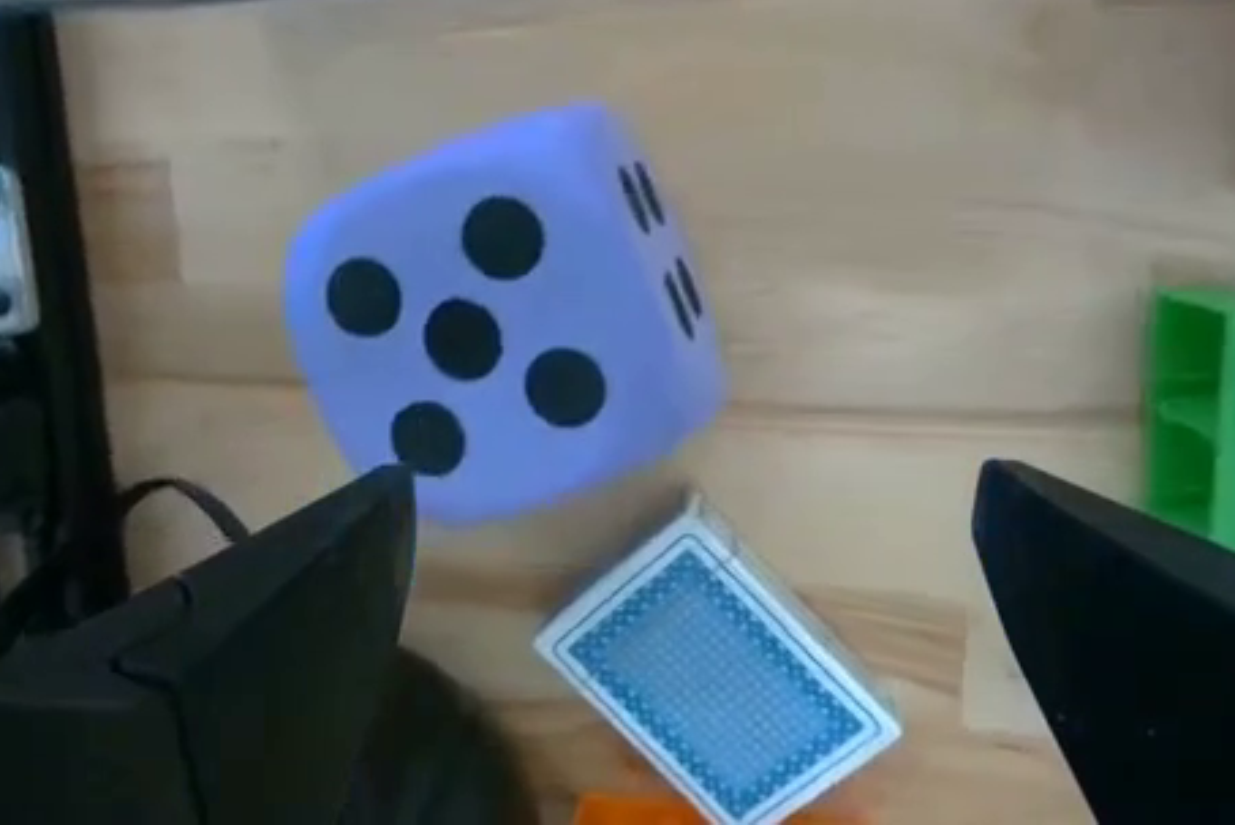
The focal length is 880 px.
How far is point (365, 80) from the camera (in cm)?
25.5
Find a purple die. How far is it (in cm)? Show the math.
Pixel: (499, 319)
Endpoints: (430, 154), (571, 490)
Size in the image = sqrt((571 - 430)^2 + (490 - 154)^2) = 364 px
True size ≈ 7.5 cm
Depth = focal length * true size / size in the image = 880 * 7.5 / 364 = 18.1 cm
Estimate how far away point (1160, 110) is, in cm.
22.4
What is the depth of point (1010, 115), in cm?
22.9
